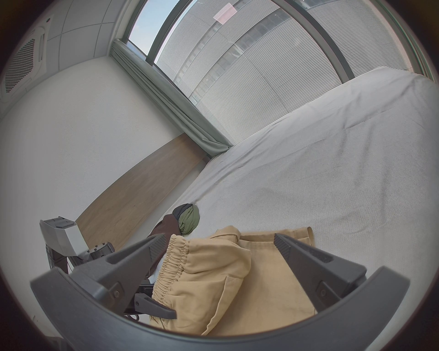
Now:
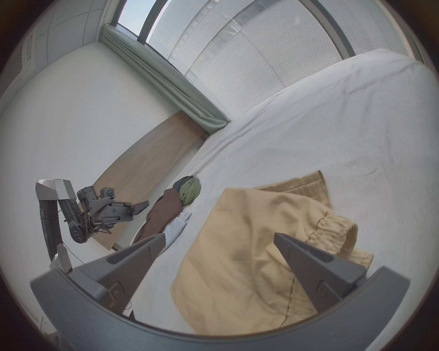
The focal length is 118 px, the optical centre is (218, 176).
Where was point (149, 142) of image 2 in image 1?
[152, 164]
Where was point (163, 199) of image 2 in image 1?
[162, 225]
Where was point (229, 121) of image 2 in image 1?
[231, 146]
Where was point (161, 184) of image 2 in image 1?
[161, 206]
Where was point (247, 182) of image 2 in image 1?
[243, 223]
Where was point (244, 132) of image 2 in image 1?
[244, 162]
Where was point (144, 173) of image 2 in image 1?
[145, 194]
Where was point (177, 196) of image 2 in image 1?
[176, 225]
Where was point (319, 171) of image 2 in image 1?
[308, 227]
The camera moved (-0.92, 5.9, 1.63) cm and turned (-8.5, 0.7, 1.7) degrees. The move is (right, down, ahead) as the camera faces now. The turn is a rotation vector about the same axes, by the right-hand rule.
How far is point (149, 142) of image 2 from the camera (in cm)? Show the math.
In image 1: (152, 164)
Lens distortion: too large to triangulate
Depth by eye: about 96.1 cm
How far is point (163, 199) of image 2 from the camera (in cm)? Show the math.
In image 1: (162, 225)
Lens distortion: too large to triangulate
Depth by eye: about 54.6 cm
